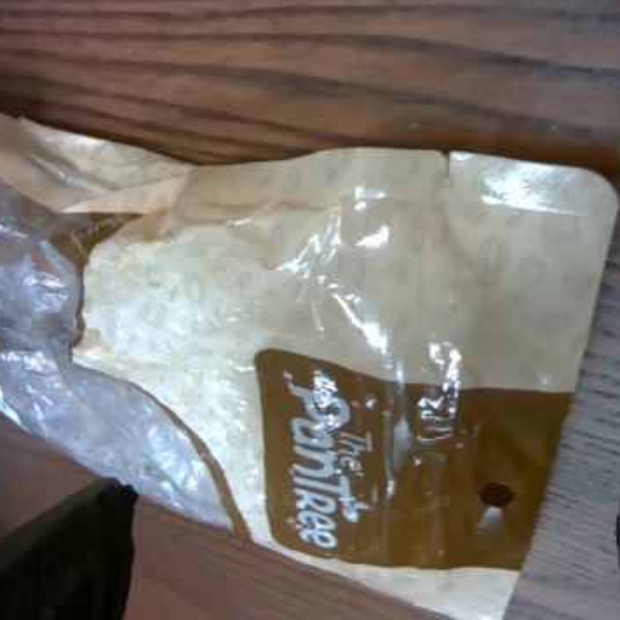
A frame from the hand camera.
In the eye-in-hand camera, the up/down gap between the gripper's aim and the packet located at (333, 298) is 26 mm up.
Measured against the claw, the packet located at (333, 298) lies left.
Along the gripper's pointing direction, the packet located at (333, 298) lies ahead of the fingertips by 29 mm.
